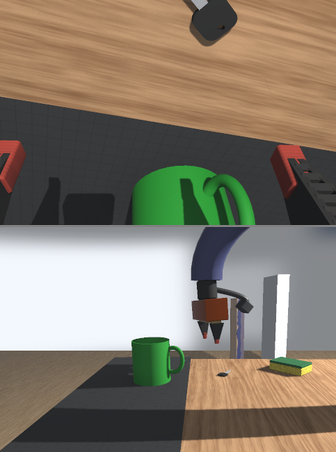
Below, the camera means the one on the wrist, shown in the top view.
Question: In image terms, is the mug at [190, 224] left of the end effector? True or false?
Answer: False

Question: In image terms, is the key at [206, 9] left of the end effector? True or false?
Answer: False

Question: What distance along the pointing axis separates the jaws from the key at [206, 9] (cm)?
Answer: Roughly 8.1 centimetres

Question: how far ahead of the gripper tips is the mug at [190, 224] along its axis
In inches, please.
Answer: Roughly 1.0 inches

